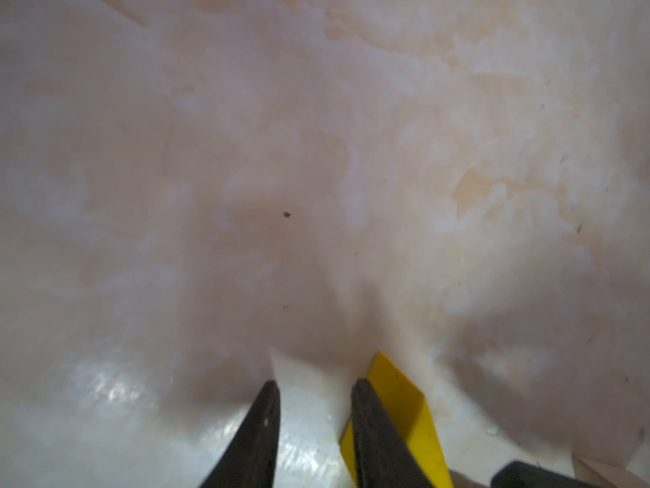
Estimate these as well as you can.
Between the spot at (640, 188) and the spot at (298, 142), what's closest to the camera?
the spot at (298, 142)

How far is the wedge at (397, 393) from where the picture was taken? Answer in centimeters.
10.2 centimeters

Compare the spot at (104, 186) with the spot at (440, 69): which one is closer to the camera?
the spot at (104, 186)

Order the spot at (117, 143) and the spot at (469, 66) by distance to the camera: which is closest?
the spot at (117, 143)

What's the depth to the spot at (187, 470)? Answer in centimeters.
9.3 centimeters

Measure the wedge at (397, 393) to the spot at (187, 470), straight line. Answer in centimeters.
7.8 centimeters

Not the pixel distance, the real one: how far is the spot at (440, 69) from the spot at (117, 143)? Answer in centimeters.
11.3 centimeters

